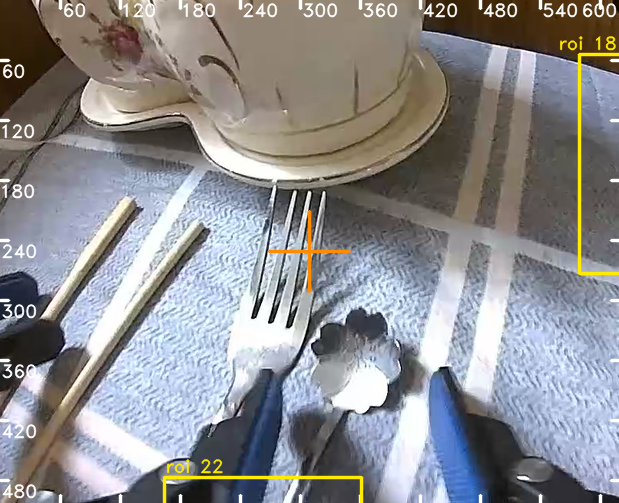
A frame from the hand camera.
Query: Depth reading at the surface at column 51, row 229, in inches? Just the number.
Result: 7.8
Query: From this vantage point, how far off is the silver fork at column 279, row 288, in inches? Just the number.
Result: 6.1
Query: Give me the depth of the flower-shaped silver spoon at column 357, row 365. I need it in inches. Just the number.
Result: 5.1
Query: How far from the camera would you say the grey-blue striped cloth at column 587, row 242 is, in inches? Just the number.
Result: 5.6
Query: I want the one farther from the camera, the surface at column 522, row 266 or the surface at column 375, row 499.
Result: surface at column 522, row 266
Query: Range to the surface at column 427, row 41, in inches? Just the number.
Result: 8.7
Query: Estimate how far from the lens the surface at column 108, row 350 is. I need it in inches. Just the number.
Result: 6.1
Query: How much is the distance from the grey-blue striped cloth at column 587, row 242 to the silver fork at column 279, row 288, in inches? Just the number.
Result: 4.2
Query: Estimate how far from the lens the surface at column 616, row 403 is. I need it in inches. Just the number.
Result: 4.3
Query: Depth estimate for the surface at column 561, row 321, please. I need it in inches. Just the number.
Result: 5.1
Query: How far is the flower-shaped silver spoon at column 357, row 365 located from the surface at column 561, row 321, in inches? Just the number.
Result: 2.5
